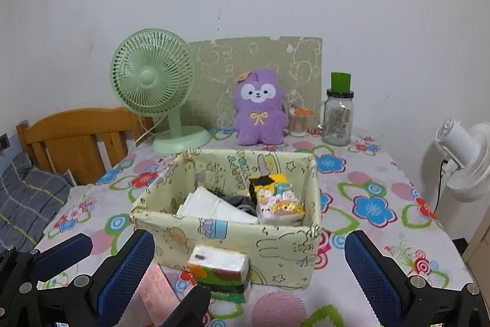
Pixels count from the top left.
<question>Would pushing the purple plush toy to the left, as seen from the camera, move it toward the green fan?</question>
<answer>Yes.</answer>
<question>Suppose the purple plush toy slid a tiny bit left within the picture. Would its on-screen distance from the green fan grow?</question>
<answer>No.</answer>
